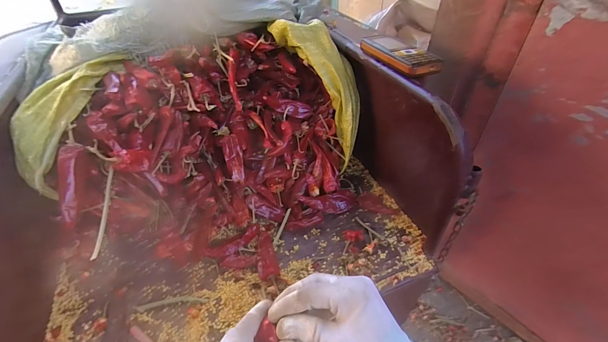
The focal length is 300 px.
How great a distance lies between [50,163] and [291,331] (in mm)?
372

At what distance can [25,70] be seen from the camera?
1.496 ft

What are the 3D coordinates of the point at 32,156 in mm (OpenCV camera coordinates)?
(-341, -18, 378)

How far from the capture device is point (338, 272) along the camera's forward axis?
1.442 ft

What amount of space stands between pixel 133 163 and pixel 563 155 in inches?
26.44

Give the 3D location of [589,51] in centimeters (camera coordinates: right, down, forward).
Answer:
(43.1, -18.0, 45.3)

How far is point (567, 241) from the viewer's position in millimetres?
565

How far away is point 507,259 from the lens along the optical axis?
0.695 meters

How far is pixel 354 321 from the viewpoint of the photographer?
256 millimetres

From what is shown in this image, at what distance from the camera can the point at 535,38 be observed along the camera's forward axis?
0.486 meters

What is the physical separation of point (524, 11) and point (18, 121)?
29.74 inches

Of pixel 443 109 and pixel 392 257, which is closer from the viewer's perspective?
pixel 443 109

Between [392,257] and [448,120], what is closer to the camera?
[448,120]

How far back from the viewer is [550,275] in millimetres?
627

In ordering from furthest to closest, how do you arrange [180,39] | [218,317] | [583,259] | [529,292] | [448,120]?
[529,292]
[583,259]
[180,39]
[218,317]
[448,120]

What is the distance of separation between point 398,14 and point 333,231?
3.040 feet

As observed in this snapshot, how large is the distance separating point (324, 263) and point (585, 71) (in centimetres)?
49.8

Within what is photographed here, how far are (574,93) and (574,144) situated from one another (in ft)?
0.261

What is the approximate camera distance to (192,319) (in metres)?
0.390

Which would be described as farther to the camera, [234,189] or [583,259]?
[583,259]

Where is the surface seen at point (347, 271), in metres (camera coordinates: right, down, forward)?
(0.063, 0.146, 0.436)

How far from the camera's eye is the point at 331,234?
49.2 centimetres

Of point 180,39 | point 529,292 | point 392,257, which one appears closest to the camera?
point 392,257
